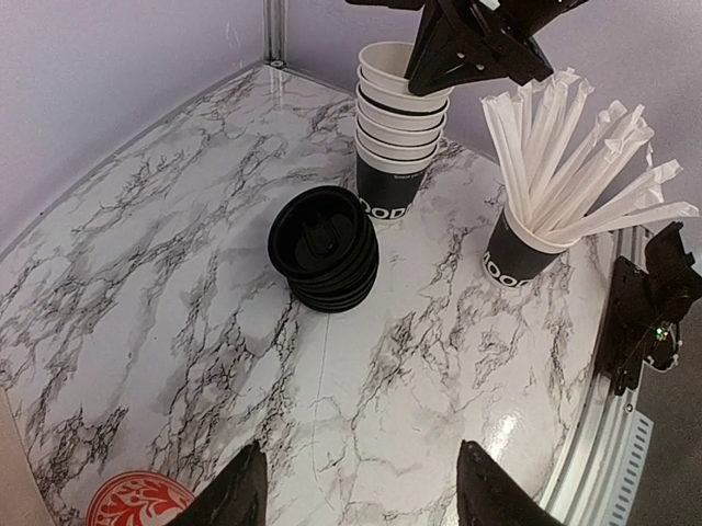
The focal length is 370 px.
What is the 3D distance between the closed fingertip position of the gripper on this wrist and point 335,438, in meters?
0.235

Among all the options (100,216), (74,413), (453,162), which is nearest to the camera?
(74,413)

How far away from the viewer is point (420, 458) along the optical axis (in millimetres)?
302

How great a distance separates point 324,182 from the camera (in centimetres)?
46.8

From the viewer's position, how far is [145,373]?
31.6 cm

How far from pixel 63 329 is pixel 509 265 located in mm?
498

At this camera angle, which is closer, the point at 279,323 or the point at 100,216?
the point at 279,323

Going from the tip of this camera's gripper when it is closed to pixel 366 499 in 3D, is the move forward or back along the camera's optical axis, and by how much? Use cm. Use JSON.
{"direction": "forward", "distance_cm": 18.6}

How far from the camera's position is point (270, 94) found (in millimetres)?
573

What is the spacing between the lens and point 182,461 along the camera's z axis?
0.277 m

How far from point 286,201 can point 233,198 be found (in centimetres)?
6.9

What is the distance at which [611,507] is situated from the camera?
276 mm

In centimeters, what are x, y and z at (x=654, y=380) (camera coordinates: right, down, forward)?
(38.3, 14.2, 35.9)

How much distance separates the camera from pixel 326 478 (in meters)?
0.287

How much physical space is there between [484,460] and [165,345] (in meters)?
0.341

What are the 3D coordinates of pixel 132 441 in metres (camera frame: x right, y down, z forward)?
(-0.212, 0.160, 0.279)

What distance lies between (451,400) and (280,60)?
0.700 meters

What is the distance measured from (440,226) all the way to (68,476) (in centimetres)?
50.3

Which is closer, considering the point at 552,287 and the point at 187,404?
the point at 187,404

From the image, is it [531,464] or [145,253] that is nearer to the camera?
[531,464]

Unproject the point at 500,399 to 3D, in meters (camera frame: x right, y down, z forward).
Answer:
(0.143, 0.129, 0.337)

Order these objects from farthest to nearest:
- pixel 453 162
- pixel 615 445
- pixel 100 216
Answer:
pixel 453 162 → pixel 100 216 → pixel 615 445

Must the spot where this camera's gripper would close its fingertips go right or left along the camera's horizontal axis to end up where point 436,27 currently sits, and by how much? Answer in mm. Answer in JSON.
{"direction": "right", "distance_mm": 53}

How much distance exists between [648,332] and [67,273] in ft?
2.477

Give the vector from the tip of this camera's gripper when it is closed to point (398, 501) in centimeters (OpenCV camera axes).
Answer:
(3.5, 14.8, 18.7)

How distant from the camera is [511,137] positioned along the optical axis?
0.275m

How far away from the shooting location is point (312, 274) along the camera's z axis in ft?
0.959
